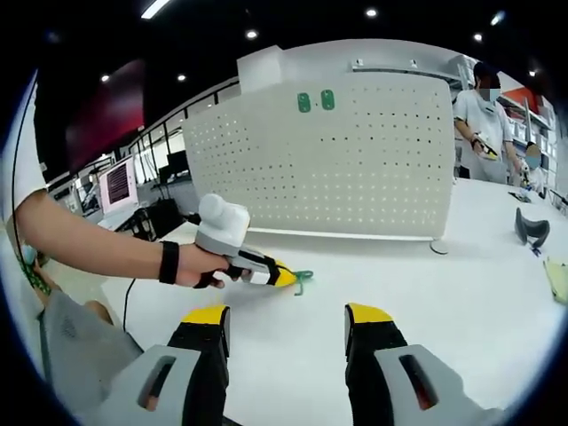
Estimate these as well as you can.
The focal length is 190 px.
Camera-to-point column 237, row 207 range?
25.7cm.
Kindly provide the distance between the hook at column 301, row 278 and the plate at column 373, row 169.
26.0cm.
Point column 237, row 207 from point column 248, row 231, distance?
30.0cm.
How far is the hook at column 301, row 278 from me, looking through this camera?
33.0cm.
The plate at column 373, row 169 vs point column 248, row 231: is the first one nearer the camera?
Yep.
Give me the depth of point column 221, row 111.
40.7cm.
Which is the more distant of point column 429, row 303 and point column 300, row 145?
Point column 300, row 145.
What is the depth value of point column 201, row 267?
23.4cm.
